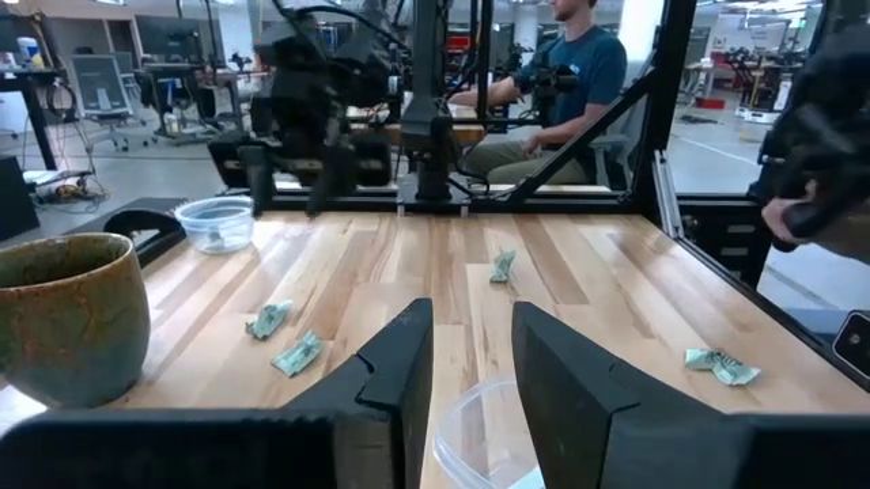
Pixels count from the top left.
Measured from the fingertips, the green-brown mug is 0.303 meters away.
